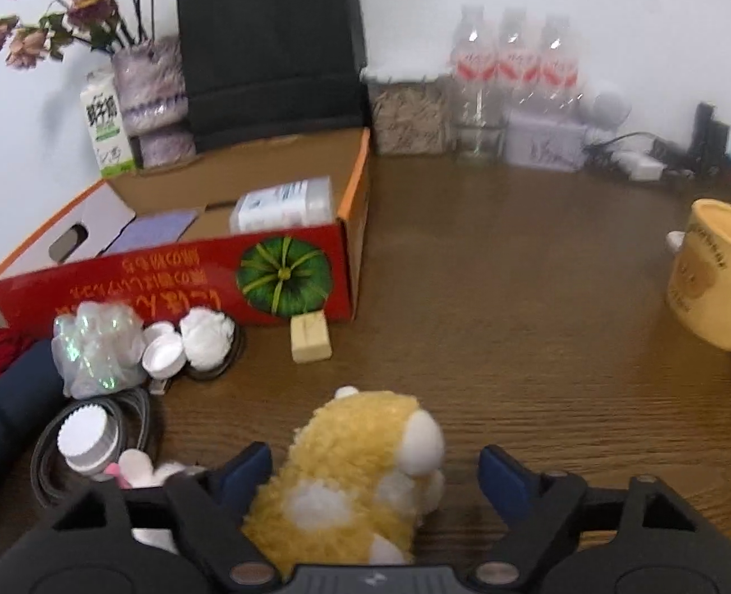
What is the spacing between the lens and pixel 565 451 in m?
0.175

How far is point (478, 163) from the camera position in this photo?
0.509m

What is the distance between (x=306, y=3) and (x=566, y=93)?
381 millimetres

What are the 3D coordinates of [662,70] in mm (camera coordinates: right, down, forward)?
(479, -399, 483)

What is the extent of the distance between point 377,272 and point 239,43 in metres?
0.422

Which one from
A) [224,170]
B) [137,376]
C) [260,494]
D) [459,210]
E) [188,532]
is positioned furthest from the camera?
[224,170]

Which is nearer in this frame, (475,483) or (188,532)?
(188,532)

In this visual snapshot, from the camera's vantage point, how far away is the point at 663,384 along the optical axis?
0.200 metres

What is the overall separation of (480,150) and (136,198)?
0.437m

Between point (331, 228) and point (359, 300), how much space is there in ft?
0.245

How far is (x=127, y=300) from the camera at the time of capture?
0.261m

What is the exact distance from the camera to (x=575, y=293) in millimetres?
277

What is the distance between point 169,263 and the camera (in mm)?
241

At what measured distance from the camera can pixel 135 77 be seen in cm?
50.1

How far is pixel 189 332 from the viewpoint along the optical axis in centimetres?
23.4

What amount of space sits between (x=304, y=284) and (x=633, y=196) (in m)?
0.427

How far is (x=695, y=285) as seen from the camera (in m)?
0.222

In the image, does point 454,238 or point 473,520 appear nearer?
point 473,520

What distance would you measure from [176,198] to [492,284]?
0.376 m

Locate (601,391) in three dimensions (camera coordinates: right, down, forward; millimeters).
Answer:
(132, 50, 202)

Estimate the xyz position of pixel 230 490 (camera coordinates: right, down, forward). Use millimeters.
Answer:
(-36, 50, 98)

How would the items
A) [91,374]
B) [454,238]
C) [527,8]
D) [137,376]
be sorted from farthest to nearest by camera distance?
1. [527,8]
2. [454,238]
3. [137,376]
4. [91,374]

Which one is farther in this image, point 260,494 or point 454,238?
point 454,238
